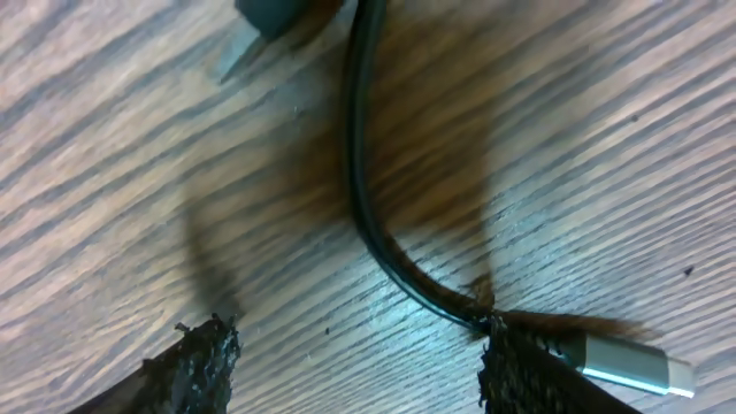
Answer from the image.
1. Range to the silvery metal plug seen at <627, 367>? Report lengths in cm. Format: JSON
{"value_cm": 9.6}
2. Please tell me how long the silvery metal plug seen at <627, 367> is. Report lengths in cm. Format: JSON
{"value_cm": 4.1}
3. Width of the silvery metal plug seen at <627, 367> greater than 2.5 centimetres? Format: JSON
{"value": false}
